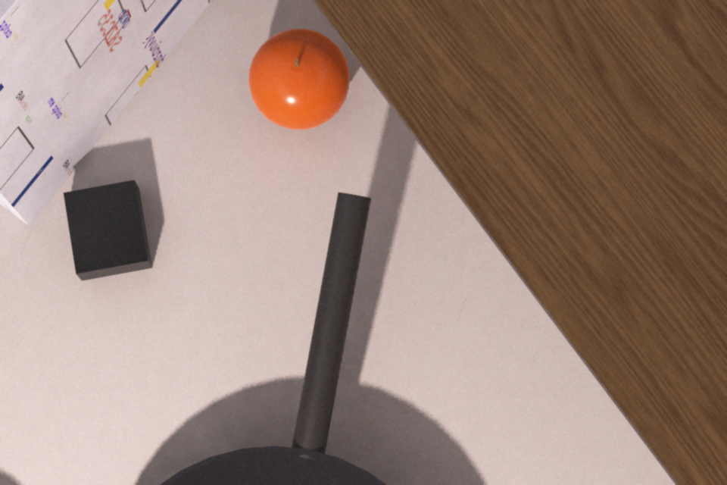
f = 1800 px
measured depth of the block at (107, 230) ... 4 ft
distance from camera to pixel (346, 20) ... 7 ft
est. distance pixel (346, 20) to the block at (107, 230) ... 3 ft
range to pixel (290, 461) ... 4 ft
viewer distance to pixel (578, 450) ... 4 ft
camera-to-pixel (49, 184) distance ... 4 ft
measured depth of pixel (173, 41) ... 4 ft
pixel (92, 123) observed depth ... 4 ft
